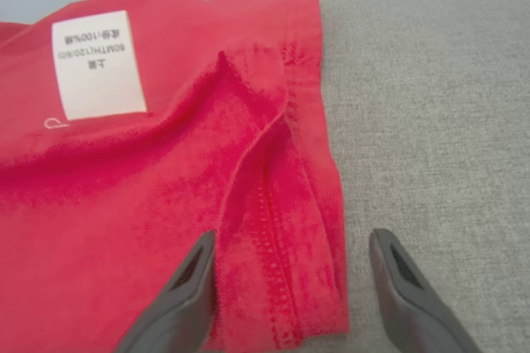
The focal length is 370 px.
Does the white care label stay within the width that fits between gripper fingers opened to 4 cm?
Yep

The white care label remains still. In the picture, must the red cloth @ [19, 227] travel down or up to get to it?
Up

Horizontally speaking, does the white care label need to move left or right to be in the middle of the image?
Right

